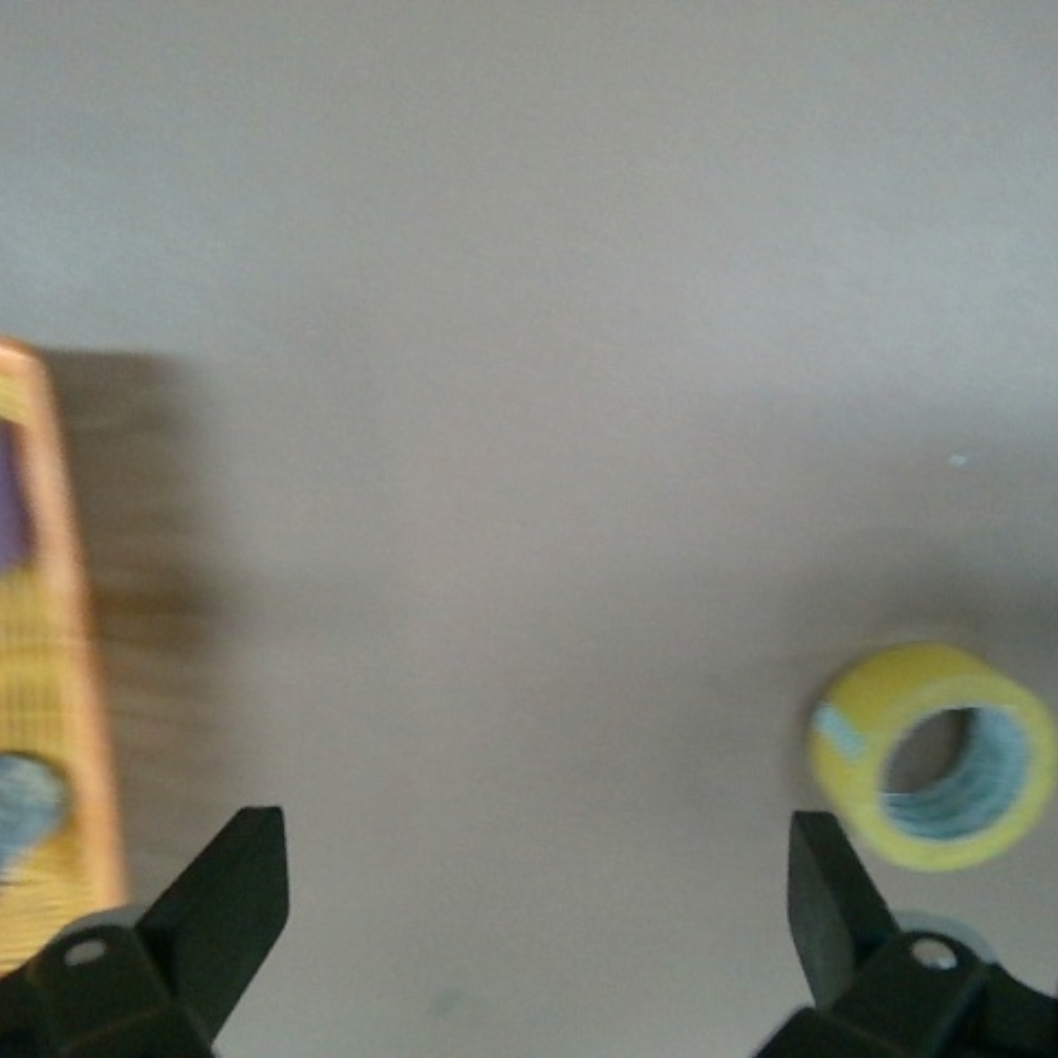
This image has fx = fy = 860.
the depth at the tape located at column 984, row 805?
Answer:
around 43.7 centimeters
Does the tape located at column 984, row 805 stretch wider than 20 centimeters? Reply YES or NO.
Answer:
NO
